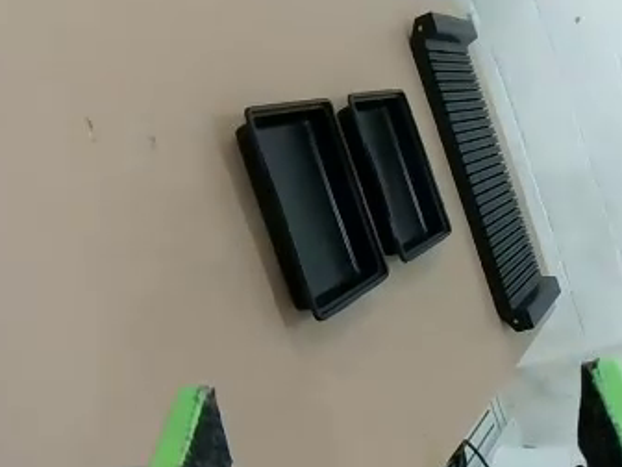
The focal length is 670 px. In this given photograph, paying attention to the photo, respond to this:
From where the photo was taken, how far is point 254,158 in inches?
22.30

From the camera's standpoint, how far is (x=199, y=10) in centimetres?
57.9

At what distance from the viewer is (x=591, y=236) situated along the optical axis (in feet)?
6.629

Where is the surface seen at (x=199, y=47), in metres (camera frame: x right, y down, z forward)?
(-0.101, -0.160, 0.567)

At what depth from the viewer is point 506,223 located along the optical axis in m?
0.986

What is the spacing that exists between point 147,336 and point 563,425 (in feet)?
6.403

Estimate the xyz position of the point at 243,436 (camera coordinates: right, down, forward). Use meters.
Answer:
(-0.054, 0.154, 0.496)

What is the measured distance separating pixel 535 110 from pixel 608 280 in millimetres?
610

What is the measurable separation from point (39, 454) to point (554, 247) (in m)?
1.981

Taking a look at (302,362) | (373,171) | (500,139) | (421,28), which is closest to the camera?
(302,362)

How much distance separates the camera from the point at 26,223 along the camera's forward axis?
1.305 feet

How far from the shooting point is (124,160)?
0.475m

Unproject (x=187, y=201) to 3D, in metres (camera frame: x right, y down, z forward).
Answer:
(-0.096, -0.024, 0.517)

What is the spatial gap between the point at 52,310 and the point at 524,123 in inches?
76.74

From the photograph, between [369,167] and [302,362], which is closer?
[302,362]

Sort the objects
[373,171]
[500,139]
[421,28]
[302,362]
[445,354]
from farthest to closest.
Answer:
[500,139]
[421,28]
[445,354]
[373,171]
[302,362]

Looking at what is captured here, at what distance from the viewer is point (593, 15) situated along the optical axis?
1918mm

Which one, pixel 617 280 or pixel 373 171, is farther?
pixel 617 280

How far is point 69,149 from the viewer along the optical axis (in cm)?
43.7

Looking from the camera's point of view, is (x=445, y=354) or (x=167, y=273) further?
(x=445, y=354)

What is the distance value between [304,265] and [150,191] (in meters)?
0.176

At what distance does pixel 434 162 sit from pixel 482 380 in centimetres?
30.0

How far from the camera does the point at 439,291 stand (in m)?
0.811
